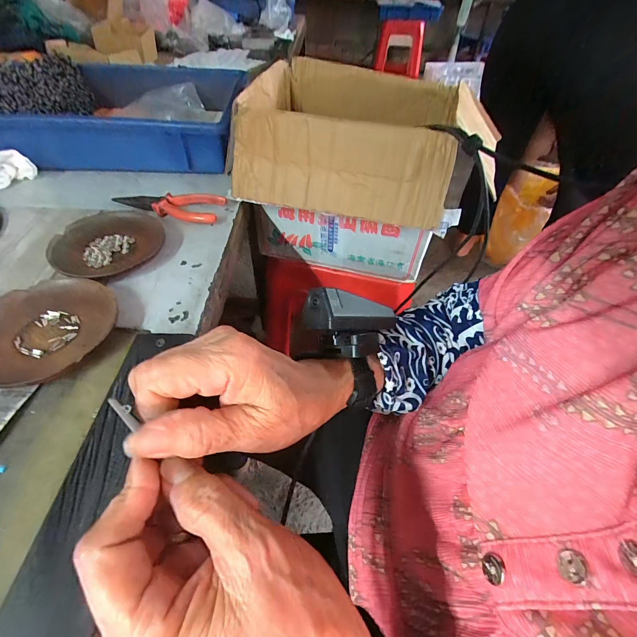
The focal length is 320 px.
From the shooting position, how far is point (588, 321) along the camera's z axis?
0.546 feet

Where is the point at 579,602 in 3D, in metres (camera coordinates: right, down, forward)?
(0.109, 0.119, 0.136)

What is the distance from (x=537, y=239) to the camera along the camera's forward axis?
0.802 ft

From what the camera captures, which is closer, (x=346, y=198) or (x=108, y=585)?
(x=108, y=585)

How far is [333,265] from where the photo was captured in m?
0.56

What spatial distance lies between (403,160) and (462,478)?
0.34 metres

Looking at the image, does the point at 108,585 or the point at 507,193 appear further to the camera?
the point at 507,193

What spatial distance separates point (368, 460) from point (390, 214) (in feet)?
0.94

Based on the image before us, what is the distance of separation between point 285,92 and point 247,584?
64.6cm

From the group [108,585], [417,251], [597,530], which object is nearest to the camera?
[108,585]

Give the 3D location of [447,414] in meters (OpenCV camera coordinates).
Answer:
(0.090, 0.067, 0.225)

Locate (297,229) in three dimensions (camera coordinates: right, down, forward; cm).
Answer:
(-3.4, -14.3, 52.0)

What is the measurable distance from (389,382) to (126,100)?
2.530 ft

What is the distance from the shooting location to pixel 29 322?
0.29m

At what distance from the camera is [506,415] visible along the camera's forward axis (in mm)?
186

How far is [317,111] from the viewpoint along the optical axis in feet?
2.04

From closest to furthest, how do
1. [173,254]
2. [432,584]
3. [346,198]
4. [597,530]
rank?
1. [597,530]
2. [432,584]
3. [173,254]
4. [346,198]

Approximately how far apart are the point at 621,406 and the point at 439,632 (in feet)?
0.54

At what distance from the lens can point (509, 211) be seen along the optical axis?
4.162 feet

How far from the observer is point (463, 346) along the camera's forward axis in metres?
0.29

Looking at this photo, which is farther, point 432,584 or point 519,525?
point 432,584

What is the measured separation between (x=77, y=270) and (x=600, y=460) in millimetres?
434

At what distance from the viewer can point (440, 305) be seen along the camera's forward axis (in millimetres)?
319
